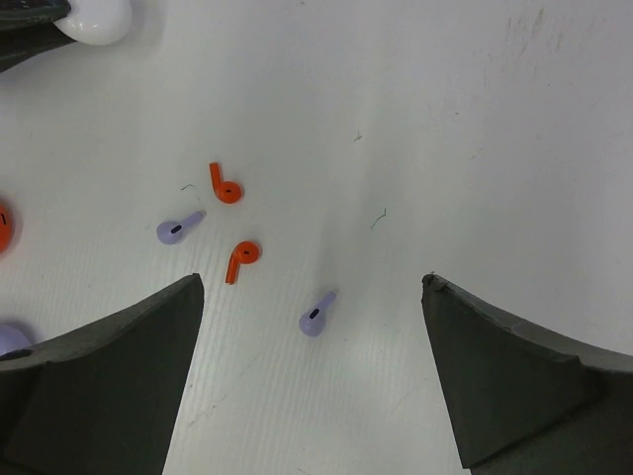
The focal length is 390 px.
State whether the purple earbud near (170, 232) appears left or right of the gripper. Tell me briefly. Should be left.
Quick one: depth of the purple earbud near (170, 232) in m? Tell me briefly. Looks like 0.255 m.
